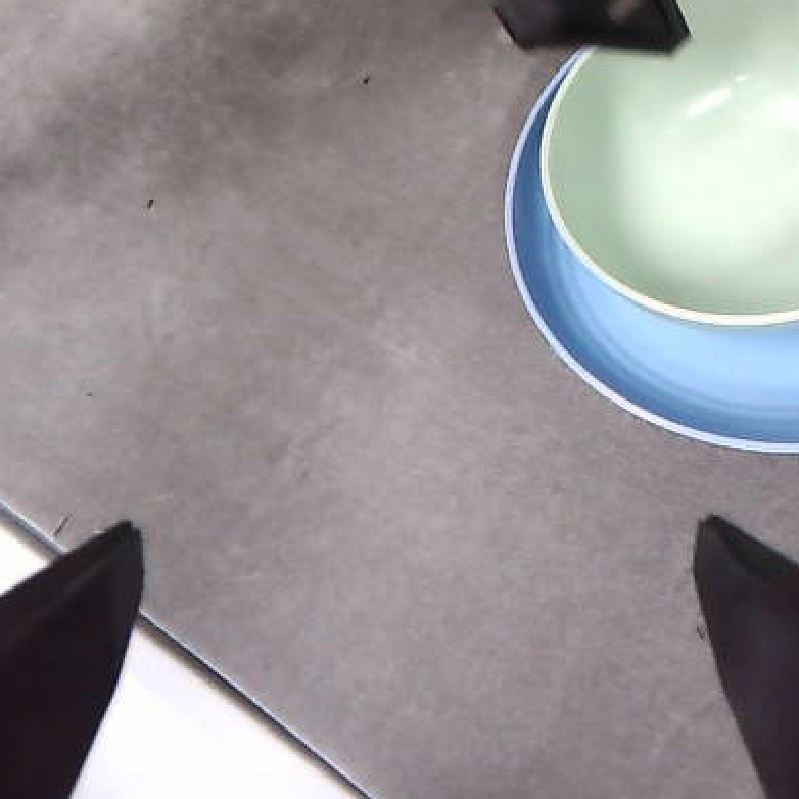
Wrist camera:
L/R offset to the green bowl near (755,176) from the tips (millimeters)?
Right by 134 millimeters.

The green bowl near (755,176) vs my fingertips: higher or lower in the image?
Higher.

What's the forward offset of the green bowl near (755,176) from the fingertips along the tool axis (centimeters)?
26.1 centimeters.

